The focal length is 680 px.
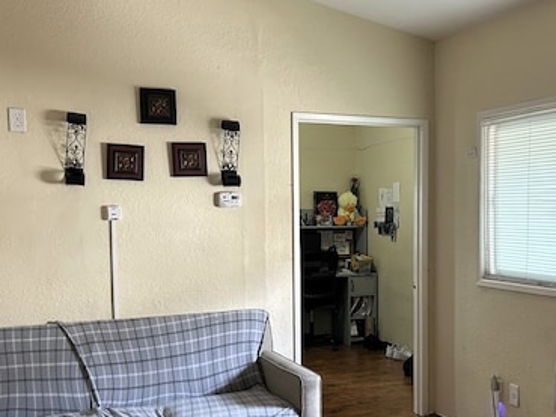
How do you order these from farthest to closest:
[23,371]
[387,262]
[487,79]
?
[387,262], [487,79], [23,371]

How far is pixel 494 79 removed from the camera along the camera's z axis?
387cm

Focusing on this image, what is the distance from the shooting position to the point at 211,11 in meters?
3.95

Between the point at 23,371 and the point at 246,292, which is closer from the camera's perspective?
the point at 23,371

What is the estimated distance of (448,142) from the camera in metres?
4.29

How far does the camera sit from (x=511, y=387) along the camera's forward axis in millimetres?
3687

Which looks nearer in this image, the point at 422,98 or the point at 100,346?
the point at 100,346

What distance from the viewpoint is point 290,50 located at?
409 cm

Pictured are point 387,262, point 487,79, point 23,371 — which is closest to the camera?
point 23,371

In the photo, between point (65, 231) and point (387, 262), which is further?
point (387, 262)

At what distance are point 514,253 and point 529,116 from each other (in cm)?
76

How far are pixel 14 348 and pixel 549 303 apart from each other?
266 centimetres

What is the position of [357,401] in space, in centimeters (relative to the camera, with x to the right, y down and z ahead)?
(57, 137, 476)

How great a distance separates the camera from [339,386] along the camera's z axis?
5.18 m

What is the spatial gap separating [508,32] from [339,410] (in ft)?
8.63

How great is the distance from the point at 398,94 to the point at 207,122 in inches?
48.9

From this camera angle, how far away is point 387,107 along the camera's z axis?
430cm

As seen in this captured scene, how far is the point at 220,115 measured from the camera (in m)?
3.95

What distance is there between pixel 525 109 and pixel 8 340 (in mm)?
2859

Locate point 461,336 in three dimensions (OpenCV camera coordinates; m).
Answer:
(1.15, 0.80, 4.15)

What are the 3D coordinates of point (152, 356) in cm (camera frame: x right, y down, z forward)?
(-63, 75, 353)

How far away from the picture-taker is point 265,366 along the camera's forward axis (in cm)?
361

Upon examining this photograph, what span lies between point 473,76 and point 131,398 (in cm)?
264
